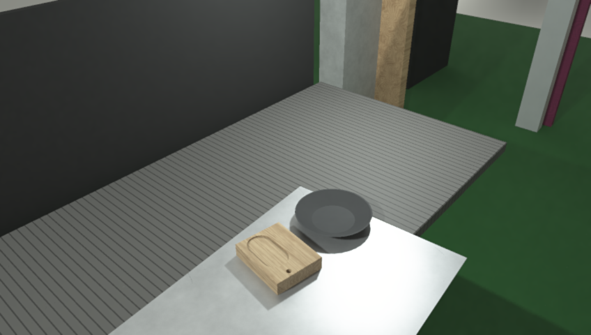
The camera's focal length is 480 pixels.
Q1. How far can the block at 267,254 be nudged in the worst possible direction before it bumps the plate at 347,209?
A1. 3.0 centimetres.

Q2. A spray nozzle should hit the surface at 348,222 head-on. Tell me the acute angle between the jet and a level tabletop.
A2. 90 deg.

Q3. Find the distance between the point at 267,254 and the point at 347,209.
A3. 22.3 centimetres.

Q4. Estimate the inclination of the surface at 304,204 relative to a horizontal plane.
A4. 34 deg.

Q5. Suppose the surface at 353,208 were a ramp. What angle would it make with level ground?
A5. 28 deg.

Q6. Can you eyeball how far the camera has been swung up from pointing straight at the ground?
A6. 57 deg.

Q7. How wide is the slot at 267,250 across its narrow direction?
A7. 5.1 centimetres.

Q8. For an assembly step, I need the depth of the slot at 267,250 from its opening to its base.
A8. 0.4 centimetres.

